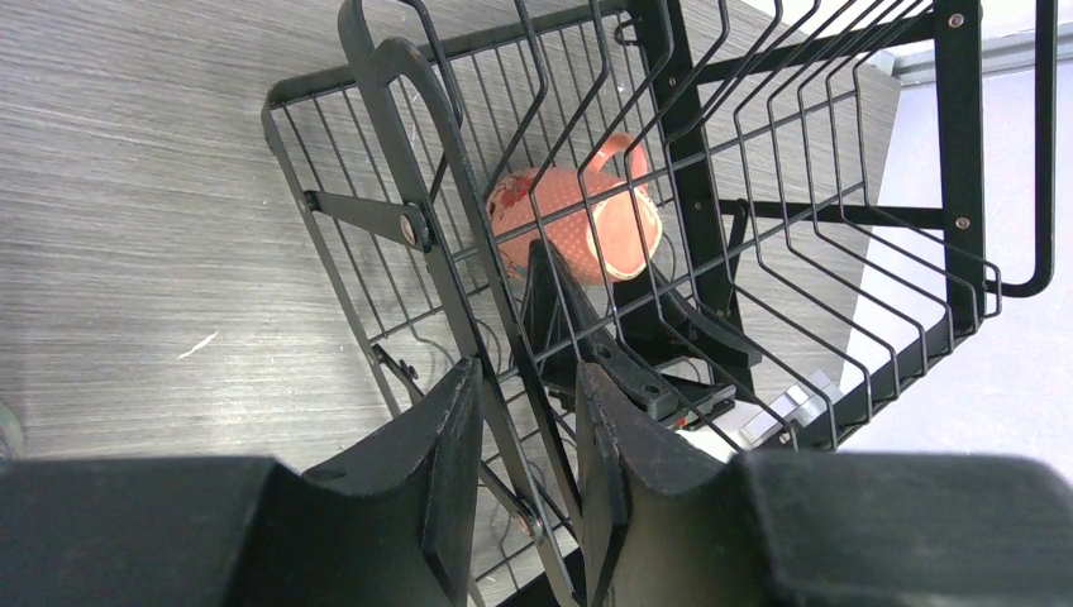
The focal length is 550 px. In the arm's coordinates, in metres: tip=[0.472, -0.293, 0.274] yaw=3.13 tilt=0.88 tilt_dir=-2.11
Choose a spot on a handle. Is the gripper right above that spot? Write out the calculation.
Handle: at (1038, 283)
Spot straight below the gripper: (342, 292)
Gap right in the image ≈ 0.264 m
Gap up in the image ≈ 0.013 m
Image right, in the arm's axes = (cos(yaw), sin(yaw)) = (cos(3.13), sin(3.13)) = (-1.000, 0.012)
Image up, in the arm's axes = (-sin(yaw), cos(yaw)) = (-0.012, -1.000)
Move = gap right × image right + gap up × image up = 0.264 × (-1.000, 0.012) + 0.013 × (-0.012, -1.000) = (-0.264, -0.010) m
Target = tip + move = (0.472, -0.293) + (-0.264, -0.010) = (0.208, -0.303) m
Length of the move = √((-0.264)² + (-0.010)²) = 0.264 m
Lined up (within 0.02 m)? 0.264 ≥ 0.02, so no
